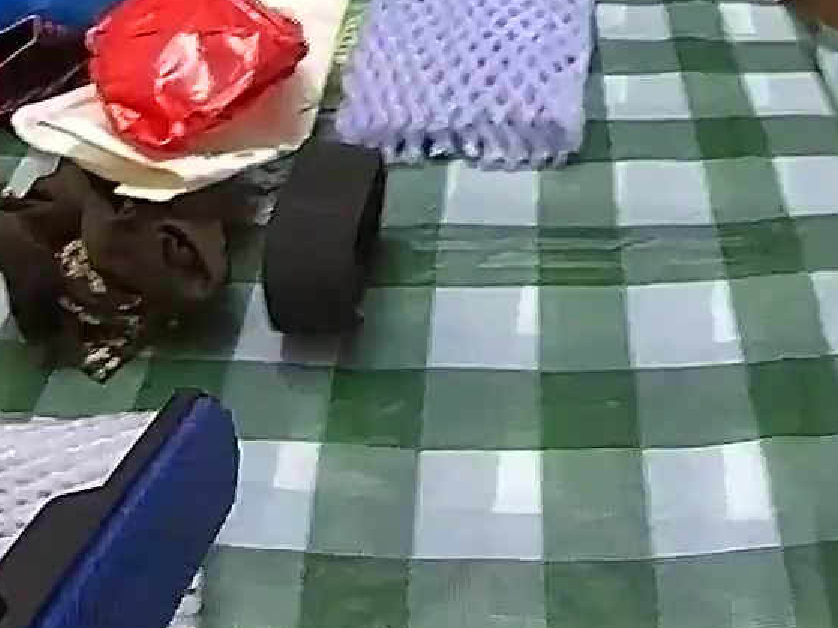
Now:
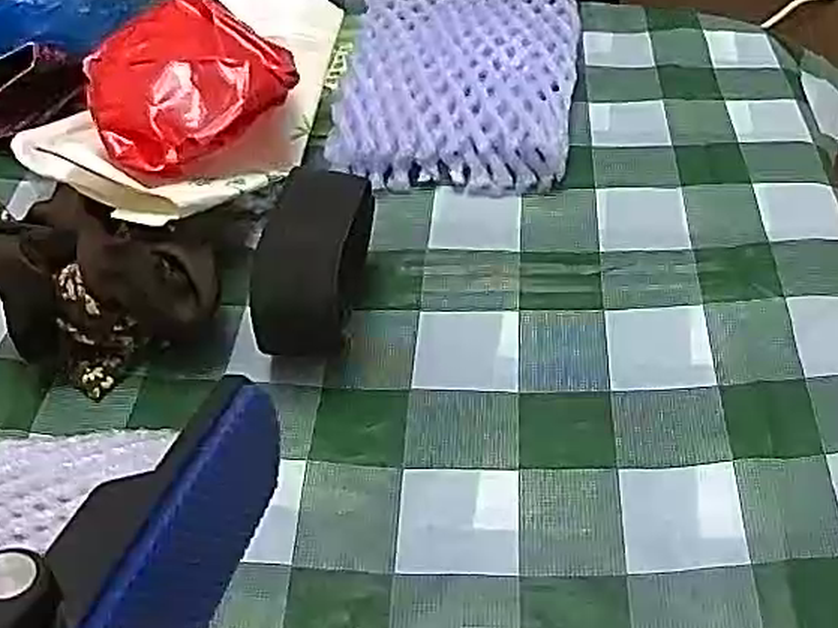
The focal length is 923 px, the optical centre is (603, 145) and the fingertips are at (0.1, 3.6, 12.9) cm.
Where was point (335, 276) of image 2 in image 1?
[349, 251]
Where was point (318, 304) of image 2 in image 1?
[331, 281]
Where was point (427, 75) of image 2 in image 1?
[440, 48]
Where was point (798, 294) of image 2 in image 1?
[822, 270]
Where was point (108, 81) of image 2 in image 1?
[113, 54]
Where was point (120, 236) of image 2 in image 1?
[126, 212]
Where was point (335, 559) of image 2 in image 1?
[350, 545]
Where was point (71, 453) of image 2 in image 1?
[76, 437]
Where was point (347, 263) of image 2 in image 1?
[361, 238]
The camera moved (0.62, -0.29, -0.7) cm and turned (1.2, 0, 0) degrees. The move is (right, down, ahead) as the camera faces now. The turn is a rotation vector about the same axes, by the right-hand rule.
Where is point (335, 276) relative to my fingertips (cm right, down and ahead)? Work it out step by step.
Same point in image 1: (349, 251)
Lens distortion: too large to triangulate
Depth by eye: about 24.1 cm
Right of the camera: about -7.3 cm
Down from the camera: about 3.5 cm
From the fingertips = (right, down, depth) - fingertips = (-7.3, 3.5, 24.1) - (0.1, 3.6, 12.9) = (-7.4, -0.1, 11.2) cm
Between the fingers? no
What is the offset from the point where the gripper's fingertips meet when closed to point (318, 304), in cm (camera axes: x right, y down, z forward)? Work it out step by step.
Same point in image 1: (331, 281)
Lens distortion: too large to triangulate
Depth by eye: about 23.9 cm
Right of the camera: about -7.7 cm
Down from the camera: about 4.3 cm
From the fingertips = (right, down, depth) - fingertips = (-7.7, 4.3, 23.9) - (0.1, 3.6, 12.9) = (-7.8, 0.7, 11.0) cm
Between the fingers? no
